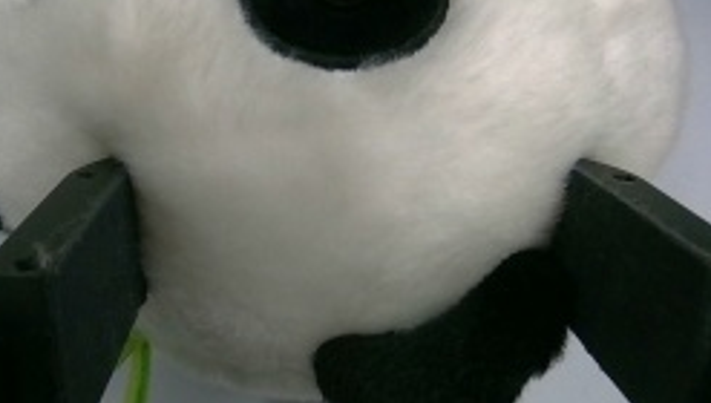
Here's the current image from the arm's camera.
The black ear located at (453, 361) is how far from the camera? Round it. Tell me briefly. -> Maybe 10 centimeters.
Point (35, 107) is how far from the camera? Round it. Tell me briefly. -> Maybe 10 centimeters.
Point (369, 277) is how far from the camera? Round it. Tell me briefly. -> Maybe 10 centimeters.
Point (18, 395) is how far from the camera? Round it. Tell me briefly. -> Maybe 6 centimeters.
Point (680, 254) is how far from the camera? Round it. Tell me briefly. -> Maybe 7 centimeters.
